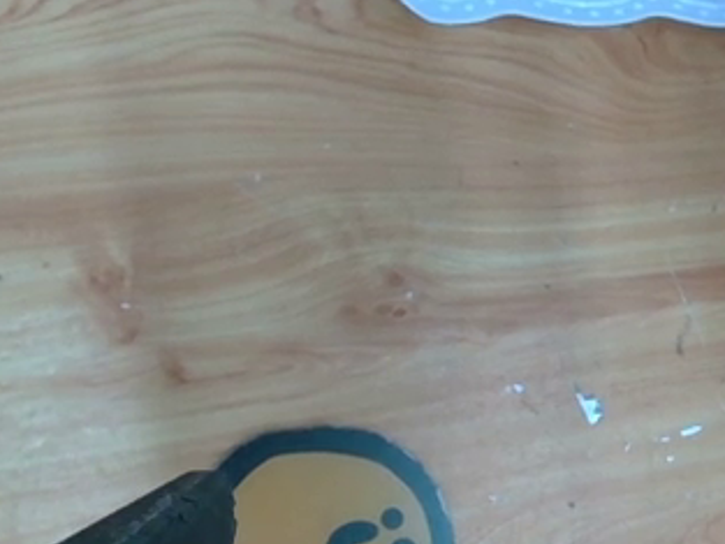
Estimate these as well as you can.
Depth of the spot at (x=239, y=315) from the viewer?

33.8 centimetres

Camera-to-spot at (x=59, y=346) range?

32.8 centimetres

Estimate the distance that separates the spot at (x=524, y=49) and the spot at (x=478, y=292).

8.8 centimetres

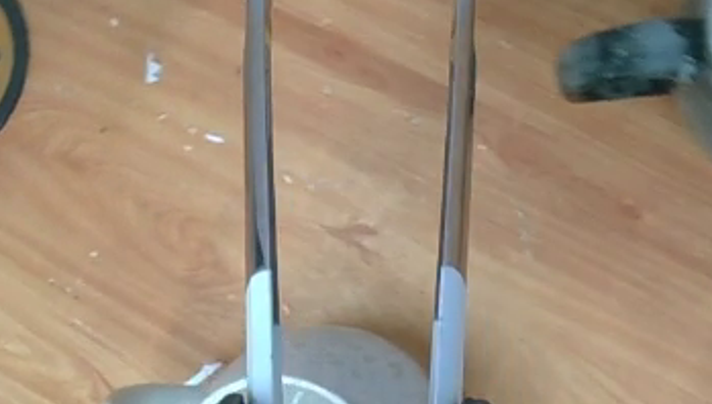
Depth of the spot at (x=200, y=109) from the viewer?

38.9 centimetres

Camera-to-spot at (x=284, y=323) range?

37.6 centimetres

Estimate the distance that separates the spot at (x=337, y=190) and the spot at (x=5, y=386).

19.1 centimetres

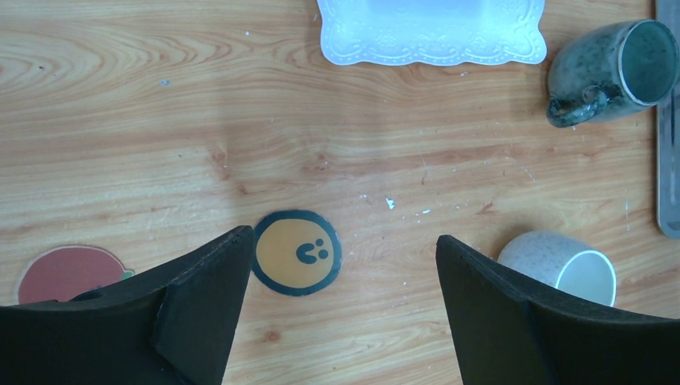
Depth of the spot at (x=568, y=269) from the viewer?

35.3 centimetres

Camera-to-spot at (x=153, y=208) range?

29.5 centimetres

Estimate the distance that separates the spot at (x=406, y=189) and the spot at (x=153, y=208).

23.6 centimetres

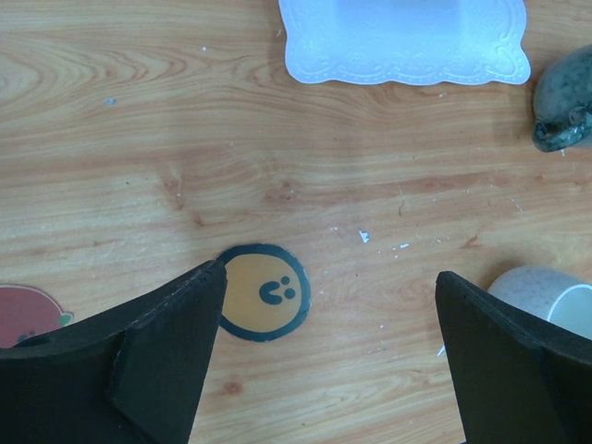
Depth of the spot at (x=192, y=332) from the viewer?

11.9 centimetres

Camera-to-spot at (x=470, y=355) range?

10.6 centimetres

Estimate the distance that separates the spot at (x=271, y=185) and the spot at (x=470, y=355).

25.7 centimetres

